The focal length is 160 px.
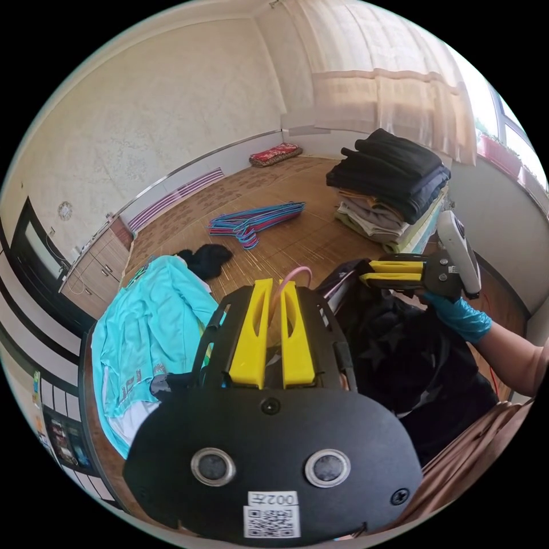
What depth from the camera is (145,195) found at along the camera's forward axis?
1409 mm

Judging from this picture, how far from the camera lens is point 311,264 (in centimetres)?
53.6

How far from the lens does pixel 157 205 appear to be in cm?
154.1

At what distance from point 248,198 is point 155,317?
98.8cm

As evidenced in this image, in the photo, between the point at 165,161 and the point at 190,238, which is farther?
the point at 165,161

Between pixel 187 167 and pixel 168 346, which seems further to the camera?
pixel 187 167

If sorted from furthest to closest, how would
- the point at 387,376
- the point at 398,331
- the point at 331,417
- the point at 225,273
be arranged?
the point at 225,273 → the point at 398,331 → the point at 387,376 → the point at 331,417

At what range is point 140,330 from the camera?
17.26 inches

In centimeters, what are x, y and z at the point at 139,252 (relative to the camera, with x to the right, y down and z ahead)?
(-121.8, -23.7, 111.5)

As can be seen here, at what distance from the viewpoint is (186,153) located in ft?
4.64

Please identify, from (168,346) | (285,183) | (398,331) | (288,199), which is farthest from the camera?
(285,183)

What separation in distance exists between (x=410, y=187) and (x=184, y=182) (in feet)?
7.27

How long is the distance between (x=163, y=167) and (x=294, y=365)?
2.32 meters

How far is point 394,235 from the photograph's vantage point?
1.492 ft

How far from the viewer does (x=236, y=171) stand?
6.124ft

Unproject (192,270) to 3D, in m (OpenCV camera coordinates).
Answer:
(-0.342, -0.034, 0.602)

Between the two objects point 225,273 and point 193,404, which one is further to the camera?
point 225,273

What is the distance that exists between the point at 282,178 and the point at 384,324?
135.6 centimetres

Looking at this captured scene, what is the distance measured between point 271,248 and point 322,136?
5.899 feet

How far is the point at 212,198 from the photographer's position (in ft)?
4.48

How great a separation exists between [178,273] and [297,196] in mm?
800

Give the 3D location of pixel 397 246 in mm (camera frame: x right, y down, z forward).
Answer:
(416, -111, 458)

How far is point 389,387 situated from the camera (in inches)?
8.94
